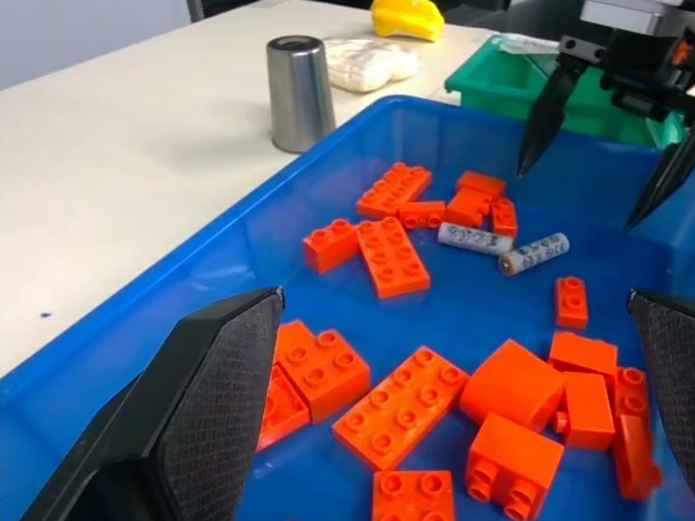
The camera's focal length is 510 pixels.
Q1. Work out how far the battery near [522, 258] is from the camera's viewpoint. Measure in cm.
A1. around 29.3 centimetres

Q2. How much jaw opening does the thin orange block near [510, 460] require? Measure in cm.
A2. around 3.0 centimetres

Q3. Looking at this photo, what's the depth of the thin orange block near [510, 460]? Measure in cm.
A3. around 18.1 centimetres

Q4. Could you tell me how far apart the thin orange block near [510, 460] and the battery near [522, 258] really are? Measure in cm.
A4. around 13.8 centimetres

